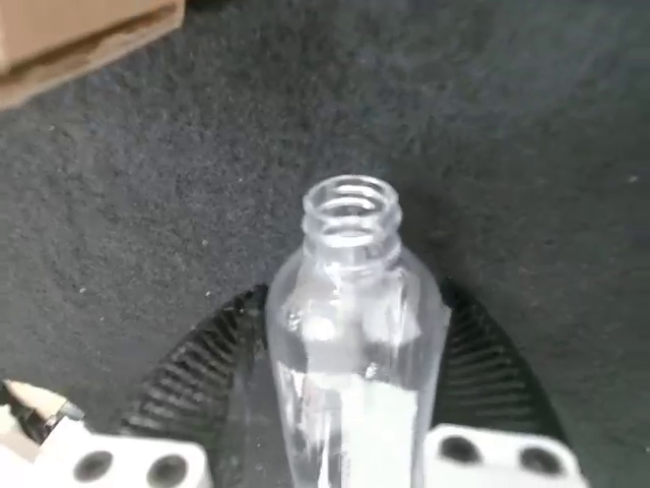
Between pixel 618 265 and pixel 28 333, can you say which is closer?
pixel 618 265

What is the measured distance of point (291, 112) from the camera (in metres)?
0.10

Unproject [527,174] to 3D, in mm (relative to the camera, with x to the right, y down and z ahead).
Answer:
(44, -14, 99)

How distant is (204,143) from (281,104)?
0.02 metres

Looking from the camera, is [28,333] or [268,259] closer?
[268,259]

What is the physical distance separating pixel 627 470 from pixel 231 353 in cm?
13.7

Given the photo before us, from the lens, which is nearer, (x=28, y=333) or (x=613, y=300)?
(x=613, y=300)

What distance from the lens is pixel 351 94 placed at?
98 mm

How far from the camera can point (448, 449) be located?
8.0cm

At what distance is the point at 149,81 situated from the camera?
10.8 cm

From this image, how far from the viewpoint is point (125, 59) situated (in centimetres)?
10.6

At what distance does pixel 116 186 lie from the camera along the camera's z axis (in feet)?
0.43

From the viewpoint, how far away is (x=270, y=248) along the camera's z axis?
13.1cm

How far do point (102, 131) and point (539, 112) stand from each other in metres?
0.10

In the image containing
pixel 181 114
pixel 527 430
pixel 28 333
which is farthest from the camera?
pixel 28 333

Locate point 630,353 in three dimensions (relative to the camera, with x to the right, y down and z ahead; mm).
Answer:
(81, 30, 121)

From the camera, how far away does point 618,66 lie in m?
0.08

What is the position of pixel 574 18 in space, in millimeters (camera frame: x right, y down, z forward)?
(44, -38, 80)

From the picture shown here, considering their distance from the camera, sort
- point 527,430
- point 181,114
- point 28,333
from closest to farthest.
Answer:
point 527,430 < point 181,114 < point 28,333

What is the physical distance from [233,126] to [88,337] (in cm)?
11.9

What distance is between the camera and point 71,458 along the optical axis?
0.08 meters

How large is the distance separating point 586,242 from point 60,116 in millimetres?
133

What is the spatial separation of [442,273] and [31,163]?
0.392 ft
